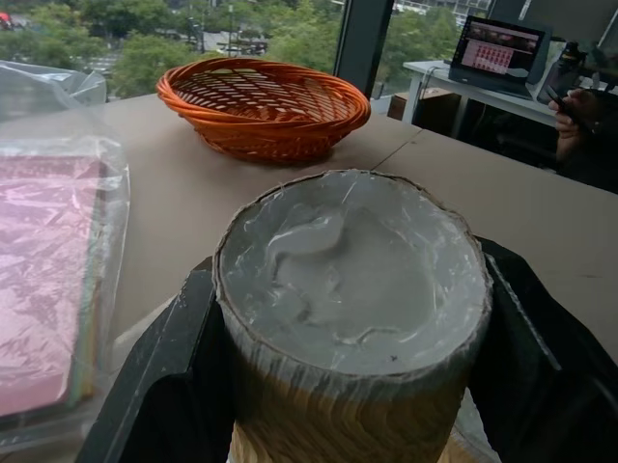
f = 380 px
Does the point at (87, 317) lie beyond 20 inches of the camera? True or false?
false
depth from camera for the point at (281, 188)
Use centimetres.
It's roughly 8.4 centimetres from the lens.
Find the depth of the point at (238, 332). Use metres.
The camera is 0.063 metres from the point at (238, 332).
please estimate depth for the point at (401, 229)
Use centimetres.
8.1 centimetres.
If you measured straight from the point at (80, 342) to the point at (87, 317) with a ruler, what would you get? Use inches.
About 0.7 inches.
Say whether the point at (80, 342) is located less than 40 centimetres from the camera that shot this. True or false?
true
